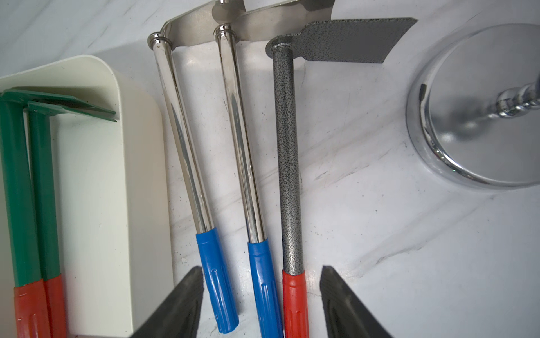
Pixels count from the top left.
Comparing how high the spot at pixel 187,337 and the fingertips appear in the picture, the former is lower.
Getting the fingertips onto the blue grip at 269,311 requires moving 6 millimetres right, 139 millimetres down and 60 millimetres forward.
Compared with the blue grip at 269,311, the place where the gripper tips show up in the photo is higher.
